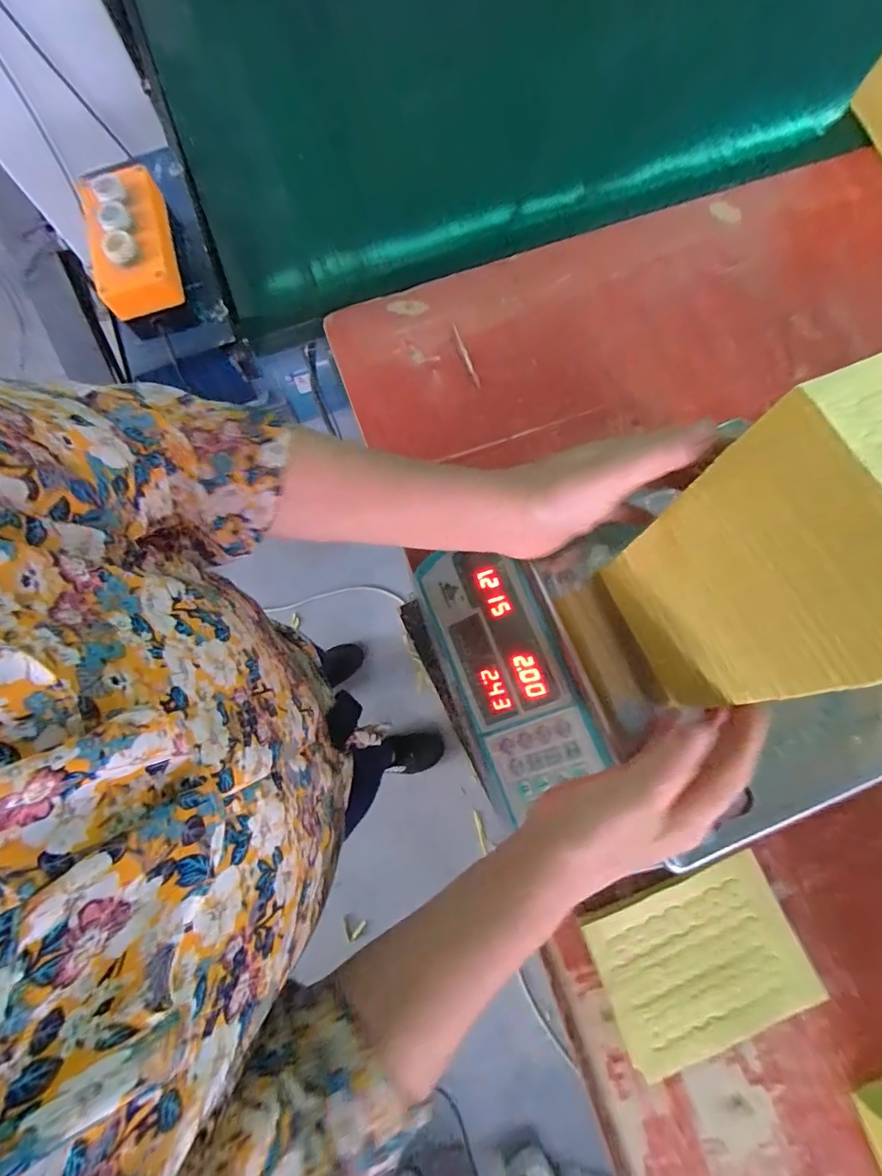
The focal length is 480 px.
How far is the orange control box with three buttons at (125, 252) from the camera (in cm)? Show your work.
Opposite edges: (116, 169), (148, 317)
True span ≈ 15.6 cm
Span in the image = √((148 − 116)² + (317 − 169)²) = 151 px
Depth = focal length × true span ÷ span in the image = 480 × 15.6 ÷ 151 = 49.6 cm
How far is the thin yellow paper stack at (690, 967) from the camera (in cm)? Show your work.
Opposite edges: (611, 1013), (792, 926)
True span ≈ 16.5 cm
Span in the image = √((792 − 611)² + (1013 − 926)²) = 201 px
Depth = focal length × true span ÷ span in the image = 480 × 16.5 ÷ 201 = 39.4 cm
